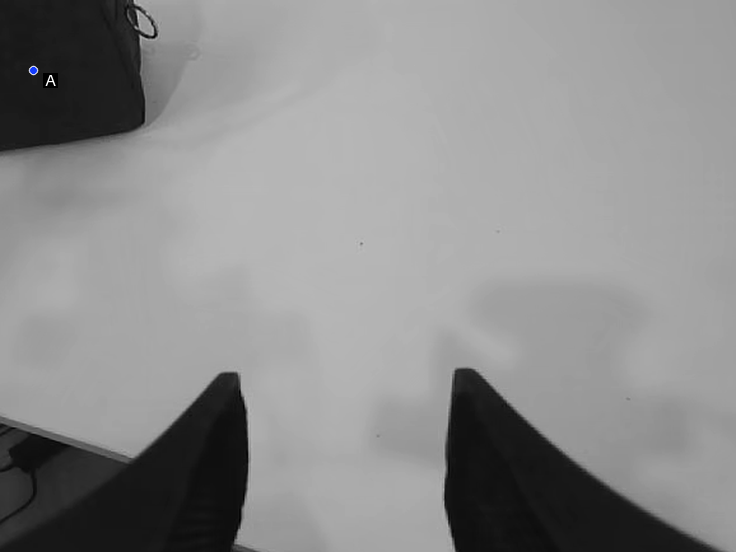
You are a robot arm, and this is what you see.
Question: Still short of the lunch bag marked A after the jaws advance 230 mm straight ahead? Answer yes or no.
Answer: yes

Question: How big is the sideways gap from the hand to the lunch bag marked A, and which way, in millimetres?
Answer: 205 mm to the left

